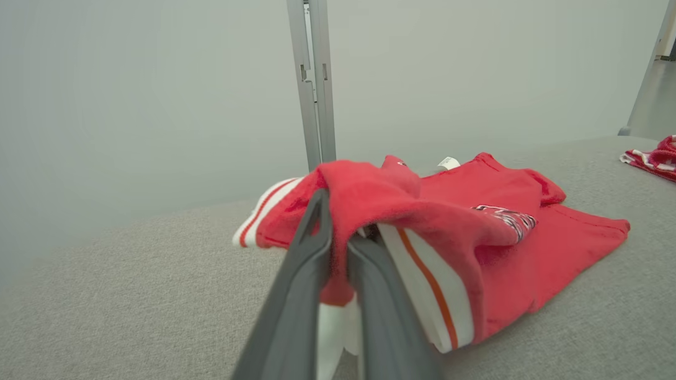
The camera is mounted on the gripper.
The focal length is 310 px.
Q: The surface at (395, 54) closer than 13 inches to the lens?
A: No
Q: From the viewpoint of this shot, is the surface at (70, 252) under 20 inches away?
A: Yes
Q: Camera-wise, the surface at (91, 11) or the surface at (392, 70), which is closer?
A: The surface at (91, 11)
Q: Find the distance between the surface at (455, 35) and the camera. In inches, please.
A: About 27.1 inches
